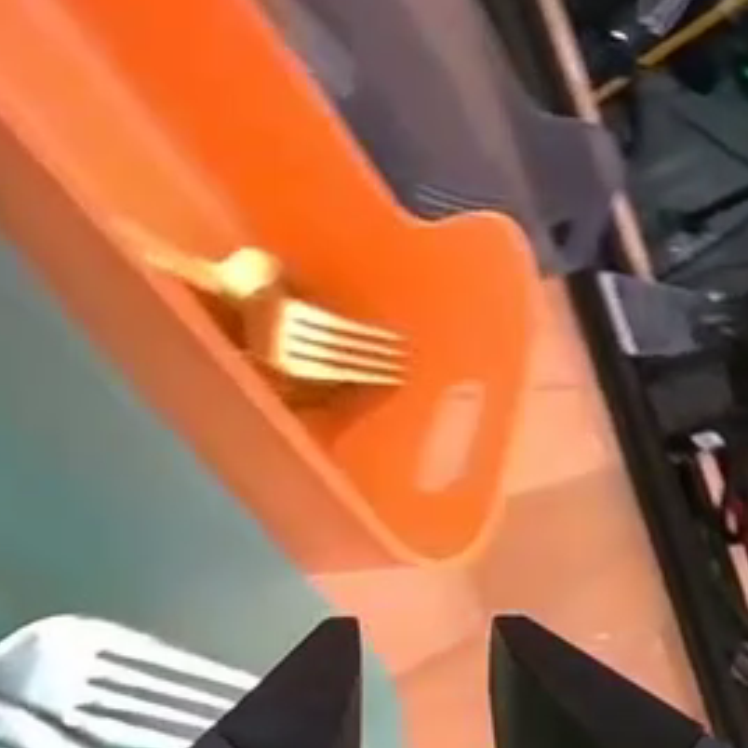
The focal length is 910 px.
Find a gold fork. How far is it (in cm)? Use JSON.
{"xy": [319, 347], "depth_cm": 27.4}
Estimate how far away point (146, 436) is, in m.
0.22
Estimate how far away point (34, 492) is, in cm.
20.4
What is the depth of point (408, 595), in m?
0.32
